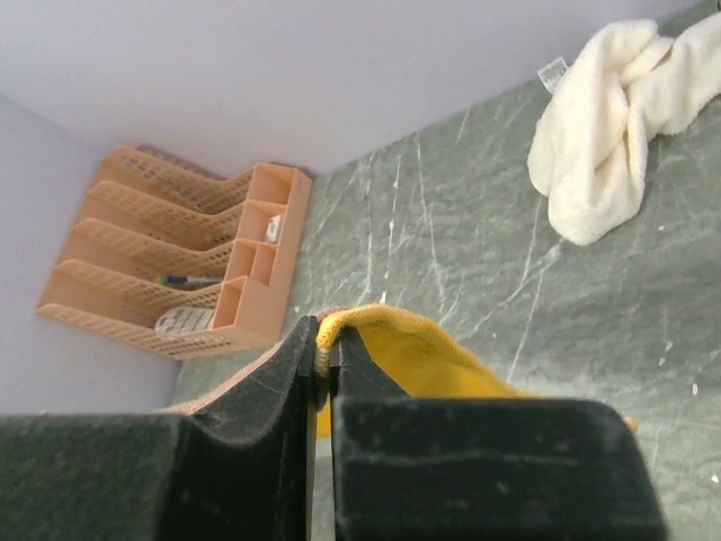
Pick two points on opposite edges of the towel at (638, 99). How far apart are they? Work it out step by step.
Physical size ≈ 12.3 cm
Edge pixels: (585, 46), (672, 133)
Size in pixels = sqrt((672 - 585)^2 + (133 - 46)^2) = 123 px
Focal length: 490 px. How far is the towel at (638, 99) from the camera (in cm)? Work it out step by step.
Depth = focal length * physical size / size in pixels = 490 * 12.3 / 123 = 49.0 cm
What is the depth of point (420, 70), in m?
0.678
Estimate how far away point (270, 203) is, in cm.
86.4
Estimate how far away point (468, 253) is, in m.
0.604
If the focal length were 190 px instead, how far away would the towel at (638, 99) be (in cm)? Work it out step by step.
Depth = focal length * physical size / size in pixels = 190 * 12.3 / 123 = 19.0 cm
